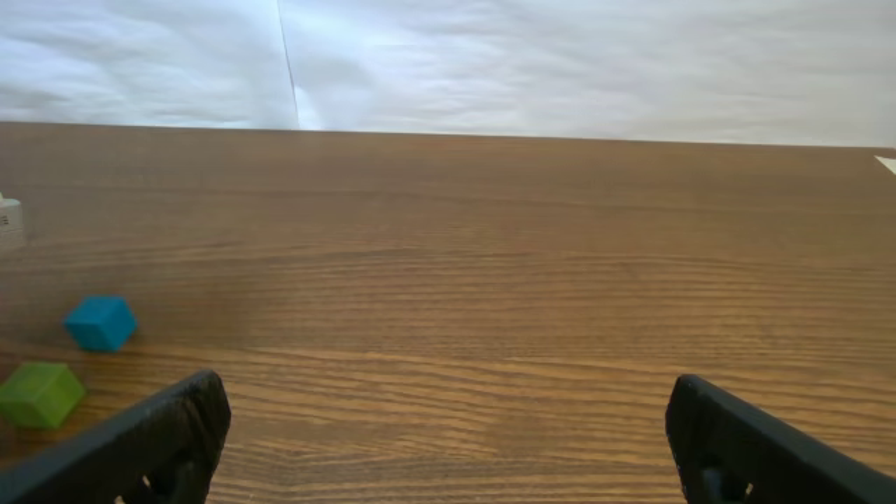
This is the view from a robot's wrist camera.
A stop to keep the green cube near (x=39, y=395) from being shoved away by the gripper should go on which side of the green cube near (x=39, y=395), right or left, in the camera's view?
left
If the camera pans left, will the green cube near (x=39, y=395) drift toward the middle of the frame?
yes
